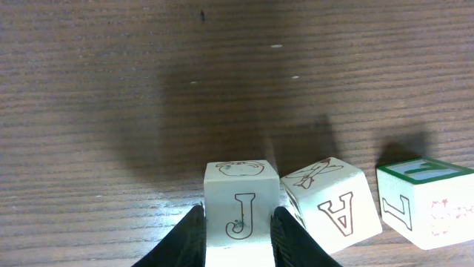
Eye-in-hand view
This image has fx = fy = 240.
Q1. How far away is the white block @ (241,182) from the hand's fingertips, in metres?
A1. 0.017

